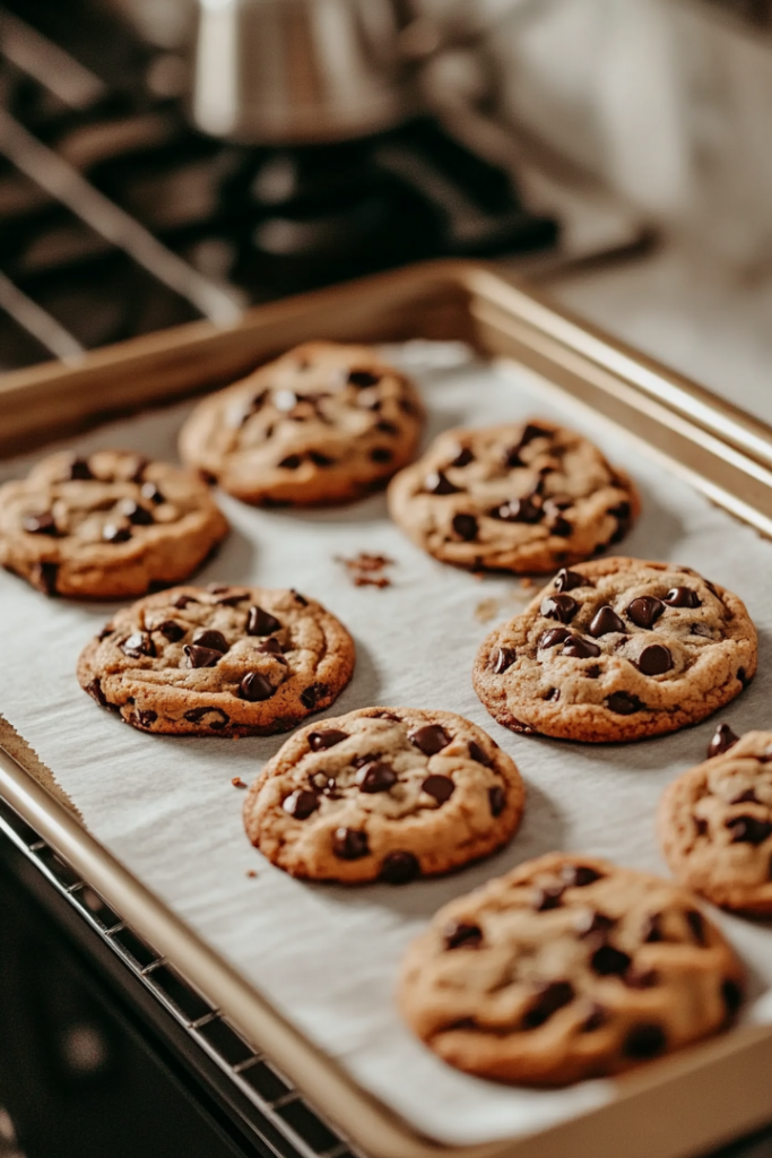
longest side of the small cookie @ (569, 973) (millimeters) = 83
